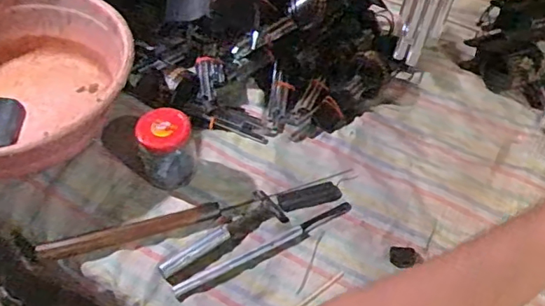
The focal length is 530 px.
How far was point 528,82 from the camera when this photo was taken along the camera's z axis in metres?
0.779

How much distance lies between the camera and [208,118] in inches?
30.02

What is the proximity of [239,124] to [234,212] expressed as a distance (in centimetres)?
14.2

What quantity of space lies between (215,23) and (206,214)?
29.0 centimetres

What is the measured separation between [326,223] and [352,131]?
0.495 feet

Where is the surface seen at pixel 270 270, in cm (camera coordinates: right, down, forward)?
(-0.1, 13.9, 64.0)

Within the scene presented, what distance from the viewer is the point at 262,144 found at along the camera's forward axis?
758 millimetres

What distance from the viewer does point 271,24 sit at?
0.794 metres

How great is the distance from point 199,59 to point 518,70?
47.9 centimetres

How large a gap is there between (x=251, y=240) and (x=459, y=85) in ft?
1.357

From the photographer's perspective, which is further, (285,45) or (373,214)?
(285,45)

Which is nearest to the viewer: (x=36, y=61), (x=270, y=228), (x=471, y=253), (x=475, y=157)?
(x=471, y=253)

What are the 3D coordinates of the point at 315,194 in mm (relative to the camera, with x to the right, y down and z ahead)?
(58, 55, 707)

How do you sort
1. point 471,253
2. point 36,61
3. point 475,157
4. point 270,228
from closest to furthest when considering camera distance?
point 471,253 → point 270,228 → point 475,157 → point 36,61

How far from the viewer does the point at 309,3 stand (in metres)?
0.781

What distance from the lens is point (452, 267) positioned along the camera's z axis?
0.330m

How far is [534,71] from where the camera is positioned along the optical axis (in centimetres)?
77.6

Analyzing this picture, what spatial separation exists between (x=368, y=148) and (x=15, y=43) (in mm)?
565

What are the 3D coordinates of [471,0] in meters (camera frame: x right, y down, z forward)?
(0.344, -0.264, 0.895)

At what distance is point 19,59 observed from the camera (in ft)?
2.770

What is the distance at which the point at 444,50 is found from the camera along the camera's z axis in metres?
0.867

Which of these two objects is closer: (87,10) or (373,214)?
(373,214)

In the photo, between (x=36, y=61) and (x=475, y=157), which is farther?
(x=36, y=61)
